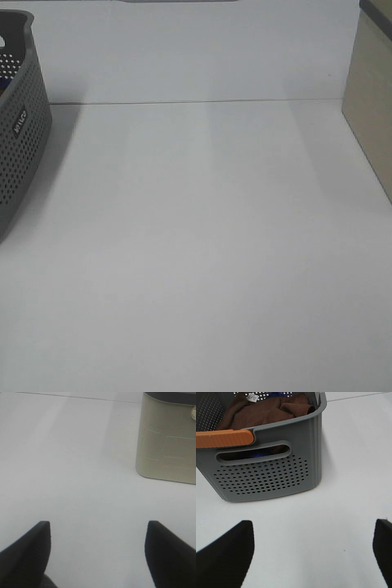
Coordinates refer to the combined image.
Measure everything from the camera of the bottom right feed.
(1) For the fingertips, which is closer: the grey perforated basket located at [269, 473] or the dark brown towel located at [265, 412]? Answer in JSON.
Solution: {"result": "grey perforated basket"}
